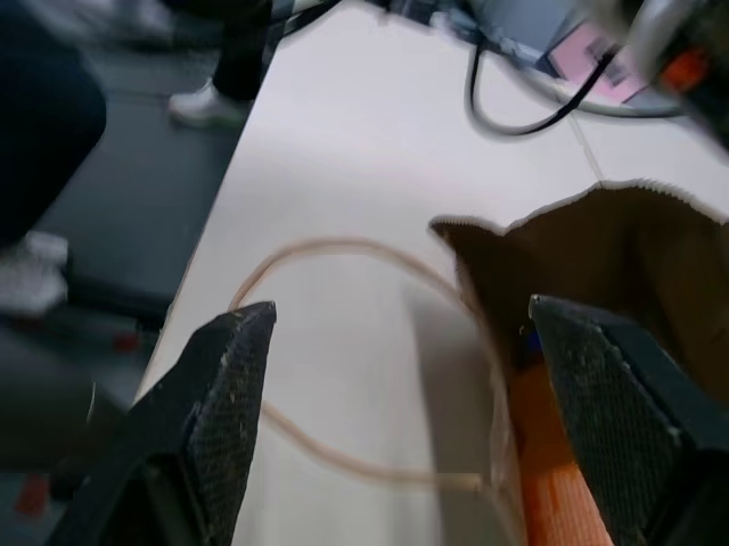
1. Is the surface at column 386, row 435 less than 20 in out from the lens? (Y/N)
Y.
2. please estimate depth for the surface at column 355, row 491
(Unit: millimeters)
218 mm or so.
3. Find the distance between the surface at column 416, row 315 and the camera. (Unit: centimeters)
Approximately 30.0 cm.
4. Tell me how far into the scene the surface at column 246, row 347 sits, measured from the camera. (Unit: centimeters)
Somewhere near 8.1 cm.
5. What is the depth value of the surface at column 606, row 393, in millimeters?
The camera is 73 mm from the surface at column 606, row 393.
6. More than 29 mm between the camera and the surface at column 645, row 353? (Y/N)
Y.
